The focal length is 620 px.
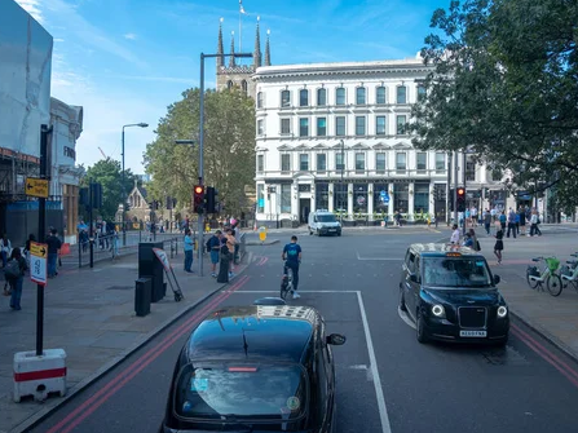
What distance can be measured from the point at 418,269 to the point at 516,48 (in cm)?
499

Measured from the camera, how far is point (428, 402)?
8506mm

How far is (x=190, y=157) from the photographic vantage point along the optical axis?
59.7 metres

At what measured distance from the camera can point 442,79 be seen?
23835mm

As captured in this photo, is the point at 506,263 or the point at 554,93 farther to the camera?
the point at 506,263

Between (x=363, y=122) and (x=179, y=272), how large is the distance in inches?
1734

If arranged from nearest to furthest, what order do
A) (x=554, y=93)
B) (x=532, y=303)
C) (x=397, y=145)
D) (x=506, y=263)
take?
1. (x=554, y=93)
2. (x=532, y=303)
3. (x=506, y=263)
4. (x=397, y=145)

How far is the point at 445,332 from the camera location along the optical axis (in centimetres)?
1124

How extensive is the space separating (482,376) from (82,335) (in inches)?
320

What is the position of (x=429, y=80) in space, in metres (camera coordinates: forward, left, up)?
(25.01, -5.76, 5.54)

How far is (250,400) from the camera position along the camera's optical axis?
16.4 feet

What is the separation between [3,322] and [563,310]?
13.4 meters

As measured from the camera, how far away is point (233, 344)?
216 inches

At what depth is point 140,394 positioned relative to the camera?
9.19m

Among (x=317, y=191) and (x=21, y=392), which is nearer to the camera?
(x=21, y=392)

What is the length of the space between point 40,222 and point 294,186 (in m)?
59.5

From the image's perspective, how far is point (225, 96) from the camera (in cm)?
6391

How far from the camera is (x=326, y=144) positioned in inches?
2651

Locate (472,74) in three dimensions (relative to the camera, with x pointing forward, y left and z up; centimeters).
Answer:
(1624, -489, 379)

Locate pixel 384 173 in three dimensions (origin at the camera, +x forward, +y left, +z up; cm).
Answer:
(6633, -1035, 461)

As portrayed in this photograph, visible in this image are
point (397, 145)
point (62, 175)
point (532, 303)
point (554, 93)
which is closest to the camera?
point (554, 93)

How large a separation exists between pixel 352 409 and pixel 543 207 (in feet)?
193

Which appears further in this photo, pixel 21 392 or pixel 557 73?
pixel 557 73
